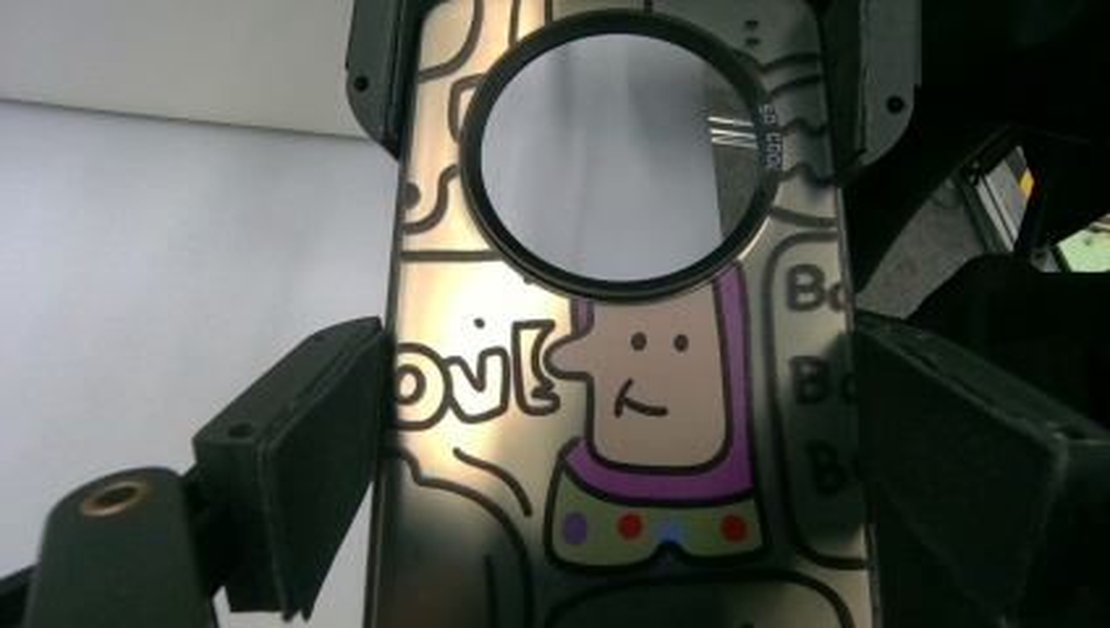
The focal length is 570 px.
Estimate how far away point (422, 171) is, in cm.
9.5
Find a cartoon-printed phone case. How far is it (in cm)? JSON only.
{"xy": [619, 482], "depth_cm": 8.1}
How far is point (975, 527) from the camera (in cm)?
6.1
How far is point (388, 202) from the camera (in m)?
0.24
